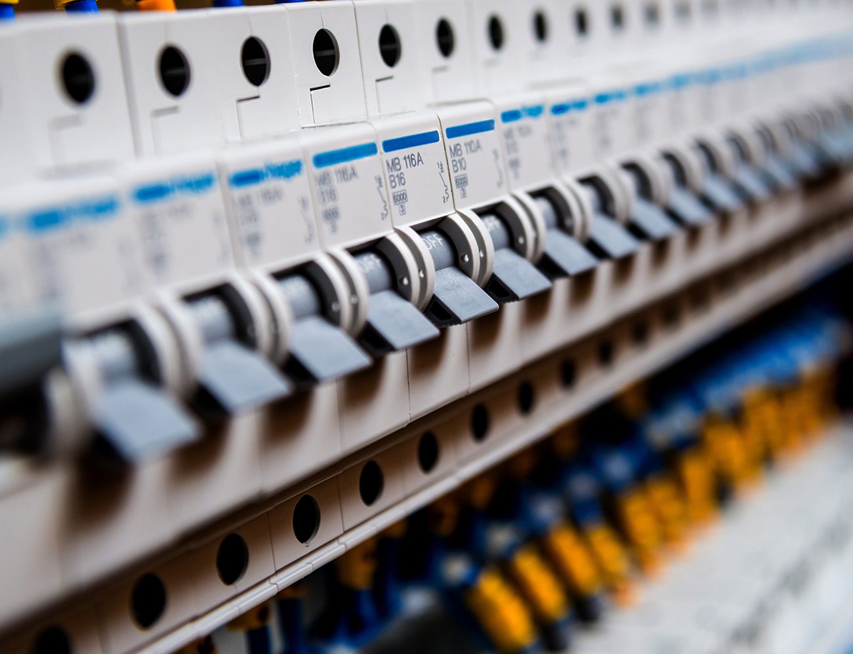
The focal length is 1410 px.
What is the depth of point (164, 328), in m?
0.20
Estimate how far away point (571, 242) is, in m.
0.29
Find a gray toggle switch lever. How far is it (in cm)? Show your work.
Position in the image: (134, 403)
Opposite edges: (103, 333), (156, 452)
Size in the image = √((156 − 103)² + (452 − 333)²) = 130 px
Physical size ≈ 1.8 cm
Depth = focal length × physical size ÷ size in the image = 1410 × 1.8 ÷ 130 = 19.5 cm
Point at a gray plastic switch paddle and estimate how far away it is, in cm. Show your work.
Position in the image: (231, 365)
Opposite edges: (199, 298), (252, 408)
Size in the image = √((252 − 199)² + (408 − 298)²) = 122 px
Physical size ≈ 1.8 cm
Depth = focal length × physical size ÷ size in the image = 1410 × 1.8 ÷ 122 = 20.8 cm
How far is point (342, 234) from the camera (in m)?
0.24
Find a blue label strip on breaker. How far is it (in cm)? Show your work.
Position in the image: (71, 214)
Opposite edges: (24, 224), (118, 204)
Size in the image = √((118 − 24)² + (224 − 204)²) = 96 px
Physical size ≈ 1.4 cm
Depth = focal length × physical size ÷ size in the image = 1410 × 1.4 ÷ 96 = 20.6 cm
